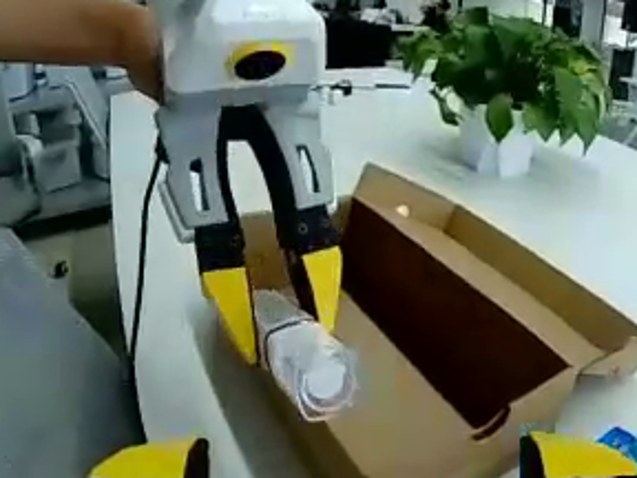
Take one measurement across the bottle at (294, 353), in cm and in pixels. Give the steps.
Physical size ≈ 2.8 cm
Opposite edges: (272, 370), (326, 332)
Size in the image = sqrt((326 - 272)^2 + (370 - 332)^2) = 66 px
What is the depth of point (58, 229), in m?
2.051
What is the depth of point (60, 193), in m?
2.061
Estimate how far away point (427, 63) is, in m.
0.766
